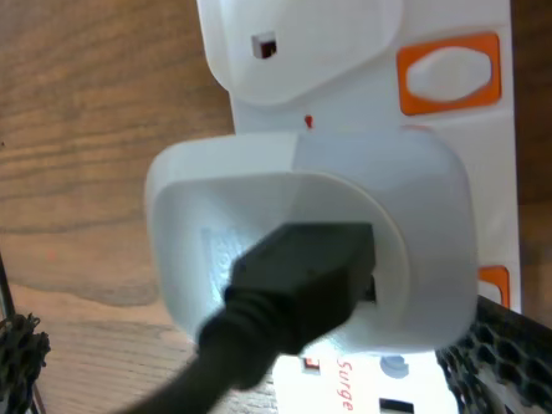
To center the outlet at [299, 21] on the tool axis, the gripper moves 2 cm to the right and 7 cm up.
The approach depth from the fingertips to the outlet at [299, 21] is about 3 cm.
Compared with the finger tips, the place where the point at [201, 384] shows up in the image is lower.
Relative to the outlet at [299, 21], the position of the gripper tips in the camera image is lower.
